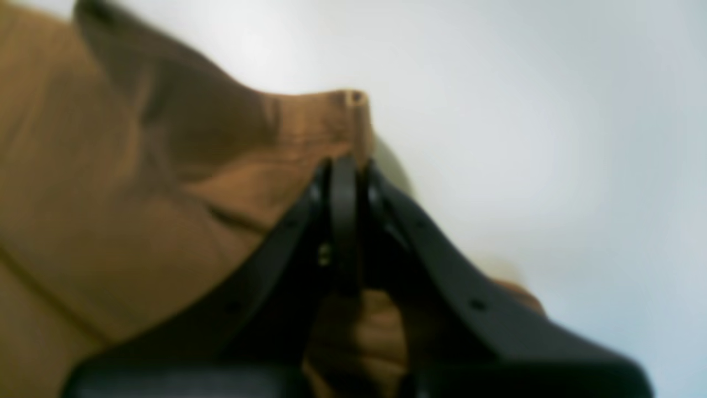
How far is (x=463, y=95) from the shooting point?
0.127m

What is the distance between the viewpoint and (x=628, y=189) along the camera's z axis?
0.122 metres

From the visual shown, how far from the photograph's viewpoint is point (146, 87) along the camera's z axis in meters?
0.123

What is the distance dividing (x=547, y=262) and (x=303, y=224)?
0.333ft

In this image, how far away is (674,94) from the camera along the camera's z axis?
0.122 metres

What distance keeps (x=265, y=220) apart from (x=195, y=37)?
8.7 centimetres

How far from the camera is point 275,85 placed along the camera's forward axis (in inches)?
5.05

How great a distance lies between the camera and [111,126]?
0.413ft

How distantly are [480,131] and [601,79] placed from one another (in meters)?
0.054

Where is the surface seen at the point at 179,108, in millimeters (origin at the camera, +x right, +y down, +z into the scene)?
(-73, -38, 125)

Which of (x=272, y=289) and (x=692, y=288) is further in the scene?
(x=692, y=288)

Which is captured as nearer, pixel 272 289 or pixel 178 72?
pixel 272 289

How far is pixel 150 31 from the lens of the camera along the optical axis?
129mm

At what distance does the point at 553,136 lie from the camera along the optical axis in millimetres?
124

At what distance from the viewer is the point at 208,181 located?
0.127 m

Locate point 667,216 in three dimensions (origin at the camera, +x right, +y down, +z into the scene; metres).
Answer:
(0.127, 0.007, 0.121)

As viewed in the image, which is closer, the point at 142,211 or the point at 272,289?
the point at 272,289

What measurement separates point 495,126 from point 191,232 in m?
0.133

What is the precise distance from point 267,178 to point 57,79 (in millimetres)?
101

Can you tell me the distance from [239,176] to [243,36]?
61 millimetres

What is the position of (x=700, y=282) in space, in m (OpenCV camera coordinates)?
(0.141, 0.034, 0.120)
